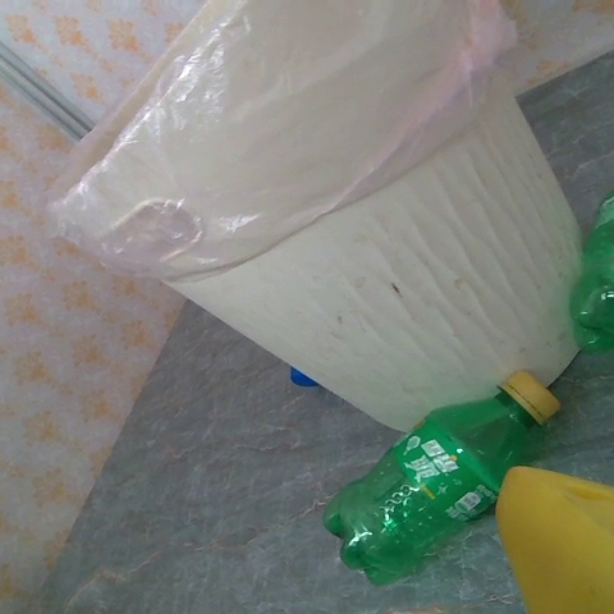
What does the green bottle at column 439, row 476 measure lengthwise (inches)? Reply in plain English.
Tip to tip, the green bottle at column 439, row 476 measures about 6.3 in.
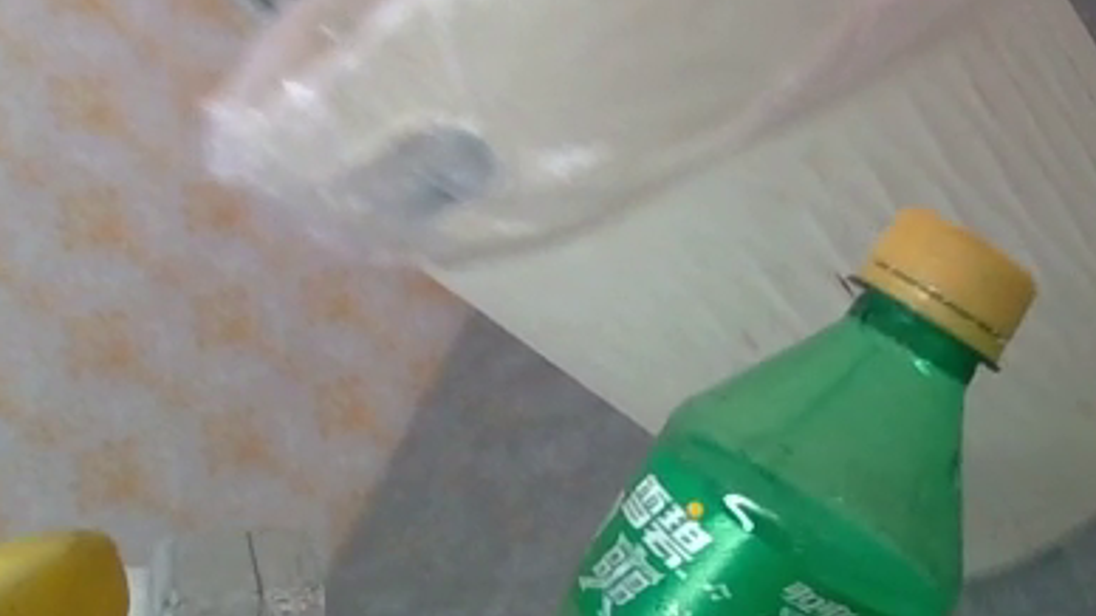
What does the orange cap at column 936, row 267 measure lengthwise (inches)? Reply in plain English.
Tip to tip, the orange cap at column 936, row 267 measures about 1.1 in.
